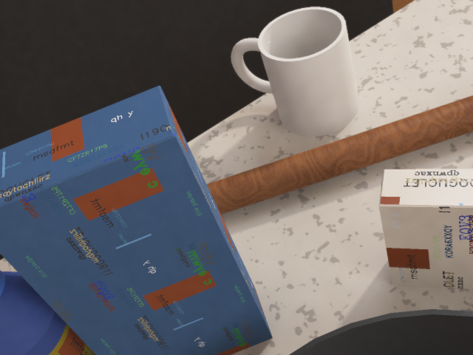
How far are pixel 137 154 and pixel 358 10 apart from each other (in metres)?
0.74

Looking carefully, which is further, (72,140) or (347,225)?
(347,225)

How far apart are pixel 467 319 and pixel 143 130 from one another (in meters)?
0.18

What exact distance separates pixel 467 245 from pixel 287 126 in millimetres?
201

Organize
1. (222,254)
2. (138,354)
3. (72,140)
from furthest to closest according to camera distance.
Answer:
(138,354) > (222,254) > (72,140)

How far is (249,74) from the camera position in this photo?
0.51m

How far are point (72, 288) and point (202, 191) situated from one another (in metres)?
0.08

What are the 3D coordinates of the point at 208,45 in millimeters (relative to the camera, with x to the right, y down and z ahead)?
(-38, -176, 807)

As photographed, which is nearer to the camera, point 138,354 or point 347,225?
point 138,354

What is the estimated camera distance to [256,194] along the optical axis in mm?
436

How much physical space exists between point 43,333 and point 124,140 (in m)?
0.12

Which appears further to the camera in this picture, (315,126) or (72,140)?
(315,126)

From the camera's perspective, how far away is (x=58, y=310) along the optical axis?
0.30 m

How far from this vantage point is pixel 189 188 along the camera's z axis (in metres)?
0.27

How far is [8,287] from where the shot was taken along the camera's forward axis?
0.31 metres

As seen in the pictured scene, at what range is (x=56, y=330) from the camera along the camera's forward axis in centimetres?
31.9

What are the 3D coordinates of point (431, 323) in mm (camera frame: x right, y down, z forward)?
(100, 74, 308)

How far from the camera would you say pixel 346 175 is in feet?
1.46

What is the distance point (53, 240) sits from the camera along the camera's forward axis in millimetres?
272

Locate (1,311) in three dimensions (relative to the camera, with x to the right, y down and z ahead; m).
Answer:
(-0.117, 0.067, 0.302)

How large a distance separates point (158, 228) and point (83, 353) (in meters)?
0.11

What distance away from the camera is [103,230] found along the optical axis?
0.28 metres

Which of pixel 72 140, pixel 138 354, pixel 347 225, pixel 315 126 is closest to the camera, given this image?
pixel 72 140
